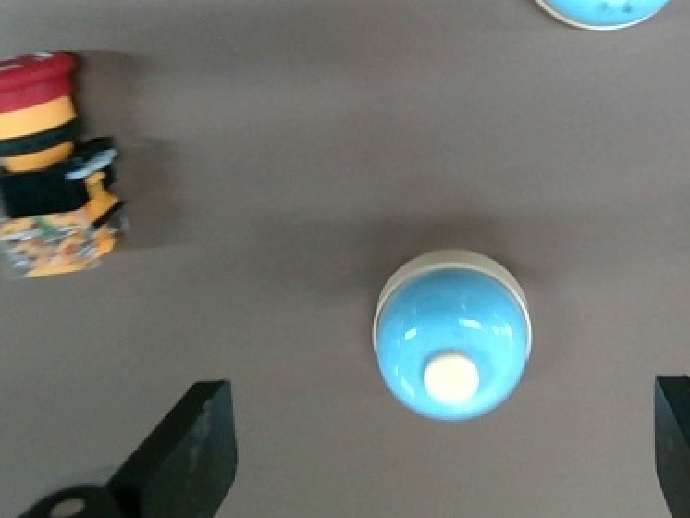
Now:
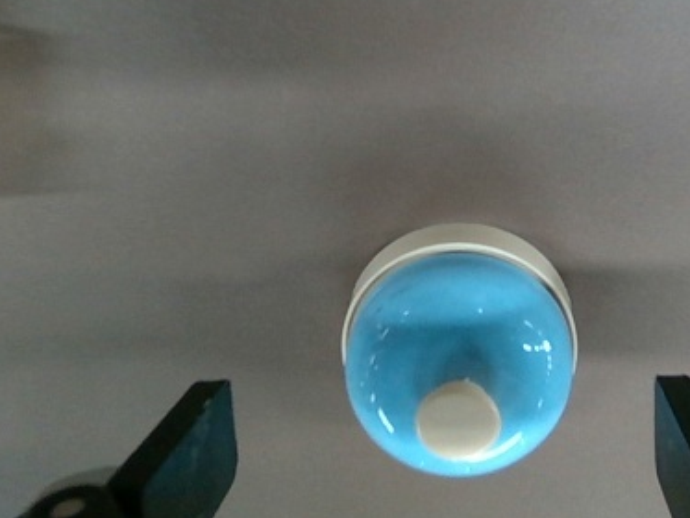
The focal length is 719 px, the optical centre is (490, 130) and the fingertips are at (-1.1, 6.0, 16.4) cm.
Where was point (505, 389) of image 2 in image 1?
[482, 358]
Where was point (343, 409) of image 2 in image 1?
[374, 375]
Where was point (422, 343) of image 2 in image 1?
[426, 330]
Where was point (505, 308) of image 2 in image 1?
[481, 304]
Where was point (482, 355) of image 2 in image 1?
[466, 336]
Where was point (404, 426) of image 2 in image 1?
[416, 385]
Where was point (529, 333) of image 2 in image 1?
[497, 321]
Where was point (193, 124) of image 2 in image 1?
[267, 195]
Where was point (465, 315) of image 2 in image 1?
[454, 310]
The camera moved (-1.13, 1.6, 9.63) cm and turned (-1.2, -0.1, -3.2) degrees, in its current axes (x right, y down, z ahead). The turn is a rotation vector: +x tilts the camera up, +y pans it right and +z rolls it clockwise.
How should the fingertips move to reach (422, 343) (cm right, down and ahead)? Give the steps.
Same point in image 1: (426, 330)
Lens distortion: small
Without the rotation = (426, 330) rotated by (1.2, 0.1, 3.2) degrees = (417, 310)
Disparity in y = 310 - 343 = -33 px
Pixels from centre = 310 - 130 = 180 px
Depth = (focal length × move down - pixels from centre × move ahead) / disparity = (719 × 1.6 - 180 × 9.63) / (-33) = (1150.4 - 1733.4) / (-33) = -583 / (-33) = 17.7 cm
Right of the camera = (x - centre x) × depth / focal length = (422 - 490) × 17.7 / 719 = -1.7 cm
Down from the camera = (y - centre y) × depth / focal length = (343 - 130) × 17.7 / 719 = 5.2 cm
From the fingertips = (right, down, depth) - fingertips = (-1.7, 5.2, 17.7) - (-1.1, 6.0, 16.4) = (-0.6, -0.8, 1.3) cm
Between the fingers? maybe
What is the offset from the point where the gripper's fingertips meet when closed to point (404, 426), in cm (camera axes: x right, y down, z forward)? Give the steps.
Same point in image 1: (416, 385)
Lens distortion: small
Without the rotation = (416, 385) rotated by (1.2, 0.1, 3.2) degrees = (404, 364)
Disparity in y = 364 - 426 = -62 px
Pixels from centre = 364 - 130 = 234 px
Depth = (focal length × move down - pixels from centre × move ahead) / disparity = (719 × 1.6 - 234 × 9.63) / (-62) = (1150.4 - 2253.42) / (-62) = -1103.02 / (-62) = 17.8 cm
Right of the camera = (x - centre x) × depth / focal length = (404 - 490) × 17.8 / 719 = -2.1 cm
Down from the camera = (y - centre y) × depth / focal length = (426 - 130) × 17.8 / 719 = 7.3 cm
From the fingertips = (right, down, depth) - fingertips = (-2.1, 7.3, 17.8) - (-1.1, 6.0, 16.4) = (-1.0, 1.3, 1.4) cm
Between the fingers? maybe
